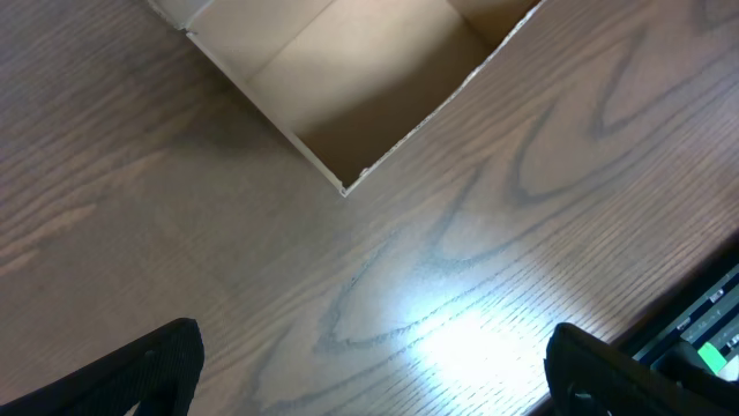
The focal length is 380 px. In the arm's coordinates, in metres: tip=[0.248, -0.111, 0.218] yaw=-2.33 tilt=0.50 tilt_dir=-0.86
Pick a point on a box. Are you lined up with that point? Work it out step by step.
Box: at (348, 67)
Where the gripper would land: (356, 258)
Offset right in the image ≈ -0.008 m
Offset up in the image ≈ 0.166 m
Image right, in the arm's axes = (cos(yaw), sin(yaw)) = (cos(-2.33), sin(-2.33)) = (-0.688, -0.725)
Image up, in the arm's axes = (-sin(yaw), cos(yaw)) = (0.725, -0.688)
Move = offset right × image right + offset up × image up = -0.008 × (-0.688, -0.725) + 0.166 × (0.725, -0.688) = (0.126, -0.108) m
Target = tip + move = (0.248, -0.111) + (0.126, -0.108) = (0.374, -0.219) m
Distance to move = √(0.126² + (-0.108)²) = 0.166 m
Lined up (within 0.02 m)? 0.166 ≥ 0.02, so no
